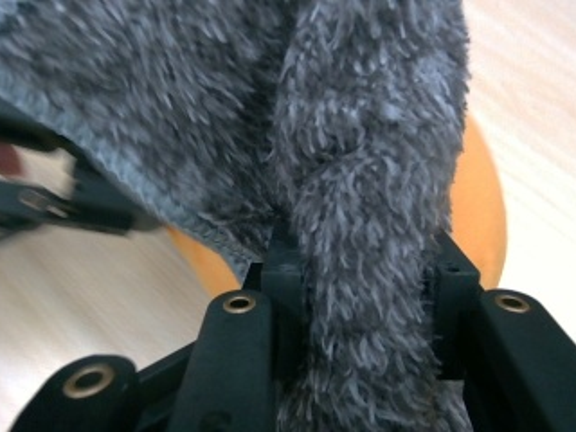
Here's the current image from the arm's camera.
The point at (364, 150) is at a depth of 7.7 centimetres.
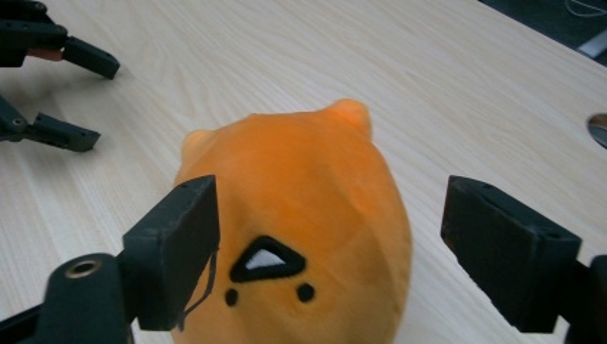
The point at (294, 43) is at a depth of 32.4 centimetres.
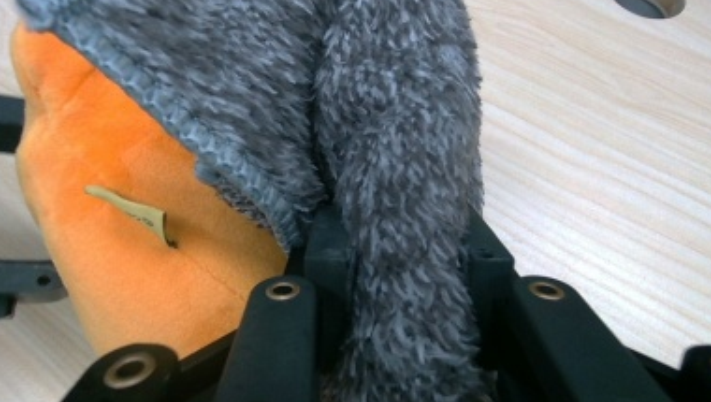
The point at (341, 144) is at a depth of 9.2 centimetres.
